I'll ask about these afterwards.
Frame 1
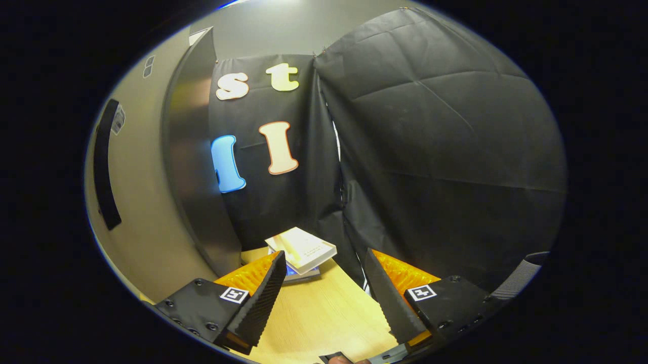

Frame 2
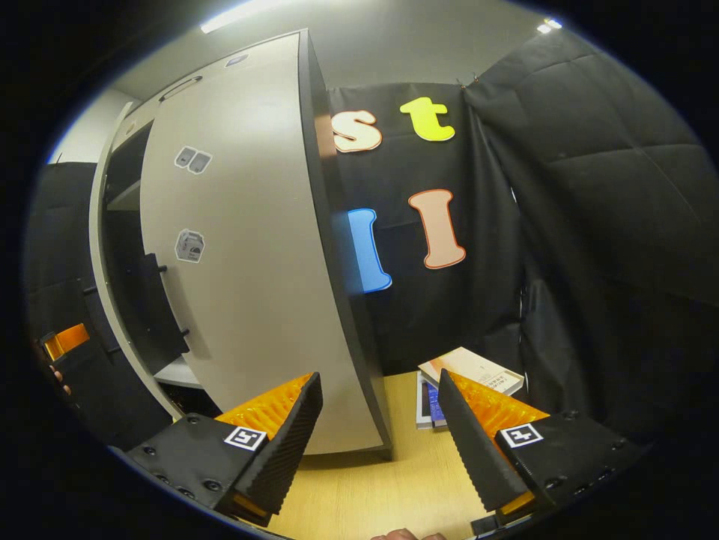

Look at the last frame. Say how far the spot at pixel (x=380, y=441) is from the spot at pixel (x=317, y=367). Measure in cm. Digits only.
23.1

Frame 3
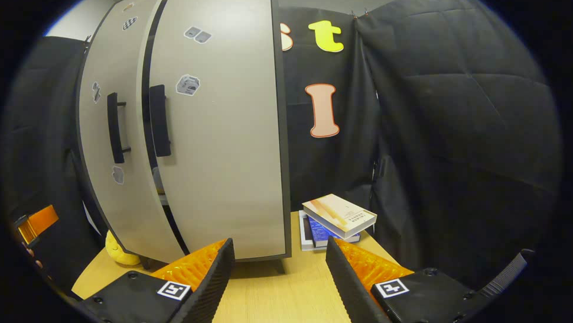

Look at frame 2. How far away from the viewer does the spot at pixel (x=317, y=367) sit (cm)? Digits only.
28.1

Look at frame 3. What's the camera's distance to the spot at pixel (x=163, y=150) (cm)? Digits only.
25.7

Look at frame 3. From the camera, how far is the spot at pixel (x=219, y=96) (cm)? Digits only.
29.0

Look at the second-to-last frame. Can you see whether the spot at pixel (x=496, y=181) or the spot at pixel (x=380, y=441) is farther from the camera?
spot at pixel (x=496, y=181)

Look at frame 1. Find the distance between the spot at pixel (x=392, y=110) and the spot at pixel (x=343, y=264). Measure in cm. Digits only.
94.2

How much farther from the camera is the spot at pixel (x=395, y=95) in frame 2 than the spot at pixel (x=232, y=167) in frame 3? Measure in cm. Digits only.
39.7

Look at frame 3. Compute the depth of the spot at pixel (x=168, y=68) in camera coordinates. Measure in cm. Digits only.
24.0

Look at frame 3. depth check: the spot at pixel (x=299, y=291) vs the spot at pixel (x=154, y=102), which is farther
spot at pixel (x=299, y=291)

